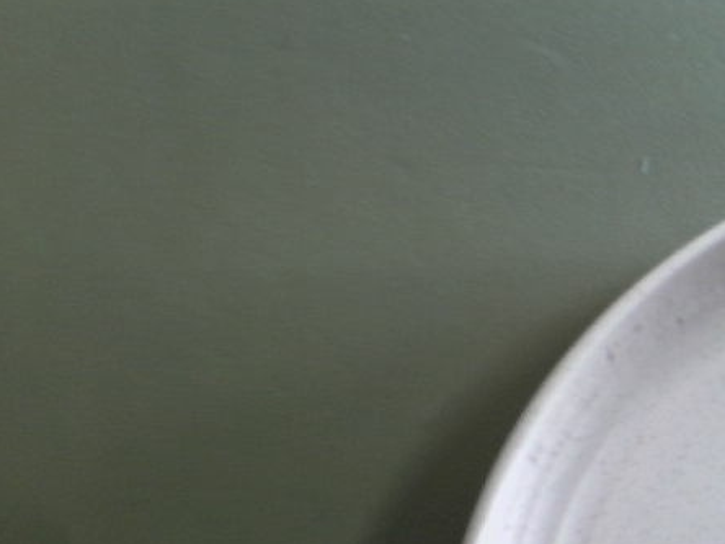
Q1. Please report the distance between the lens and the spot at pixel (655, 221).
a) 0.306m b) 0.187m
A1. b

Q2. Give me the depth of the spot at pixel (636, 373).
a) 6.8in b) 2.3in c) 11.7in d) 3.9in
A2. a

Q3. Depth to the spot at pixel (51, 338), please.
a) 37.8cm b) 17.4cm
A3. b

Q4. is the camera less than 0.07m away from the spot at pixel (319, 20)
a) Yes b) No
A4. b

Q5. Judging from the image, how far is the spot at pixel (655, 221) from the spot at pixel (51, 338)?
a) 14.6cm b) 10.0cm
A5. a

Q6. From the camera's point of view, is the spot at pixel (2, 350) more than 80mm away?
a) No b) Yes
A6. b

